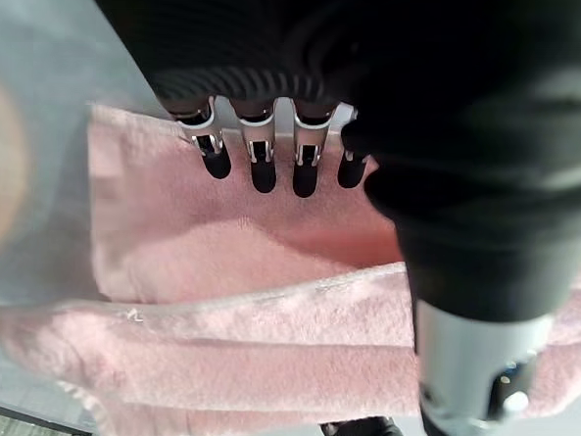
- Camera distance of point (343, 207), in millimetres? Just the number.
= 186
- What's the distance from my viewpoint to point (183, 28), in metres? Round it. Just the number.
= 0.07
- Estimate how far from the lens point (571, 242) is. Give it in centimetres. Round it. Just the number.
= 6
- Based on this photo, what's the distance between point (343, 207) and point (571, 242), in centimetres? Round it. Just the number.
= 13
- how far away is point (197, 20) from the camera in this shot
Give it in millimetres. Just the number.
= 63
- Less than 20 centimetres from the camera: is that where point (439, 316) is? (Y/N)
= Y
